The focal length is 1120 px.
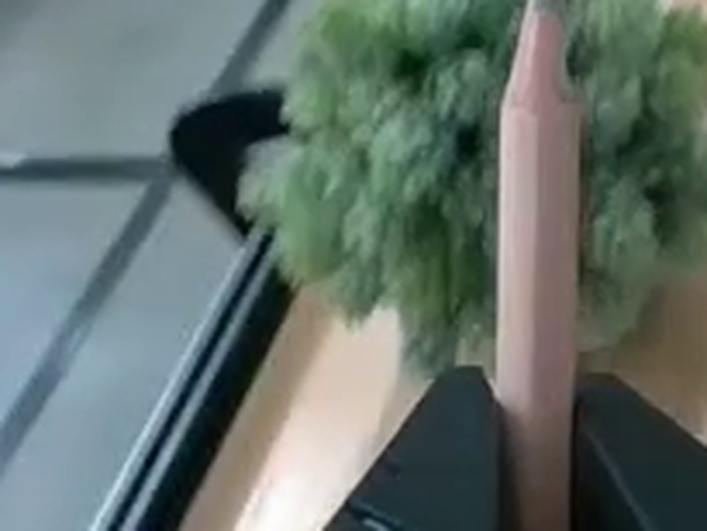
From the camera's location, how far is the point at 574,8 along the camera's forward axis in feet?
0.91

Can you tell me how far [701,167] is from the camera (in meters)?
0.28

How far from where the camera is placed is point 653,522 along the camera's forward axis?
7.3cm

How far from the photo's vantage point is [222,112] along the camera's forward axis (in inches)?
19.45

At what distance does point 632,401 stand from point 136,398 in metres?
1.81

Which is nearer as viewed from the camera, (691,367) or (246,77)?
(691,367)

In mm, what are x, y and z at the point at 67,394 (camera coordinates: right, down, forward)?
(-476, 217, 1945)

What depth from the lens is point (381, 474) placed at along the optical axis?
0.08 meters

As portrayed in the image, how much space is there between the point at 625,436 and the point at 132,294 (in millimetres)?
1989

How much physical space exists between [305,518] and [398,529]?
1.058 ft

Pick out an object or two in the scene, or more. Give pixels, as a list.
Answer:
- green plant (477, 156)

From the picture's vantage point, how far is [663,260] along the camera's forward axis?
0.30m

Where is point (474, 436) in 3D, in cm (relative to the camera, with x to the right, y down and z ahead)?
(1.0, 1.3, 8.8)

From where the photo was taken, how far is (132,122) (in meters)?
2.41

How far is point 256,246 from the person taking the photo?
47.1cm

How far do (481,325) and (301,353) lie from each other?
146mm

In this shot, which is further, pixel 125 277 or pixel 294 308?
pixel 125 277

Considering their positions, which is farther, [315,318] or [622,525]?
[315,318]
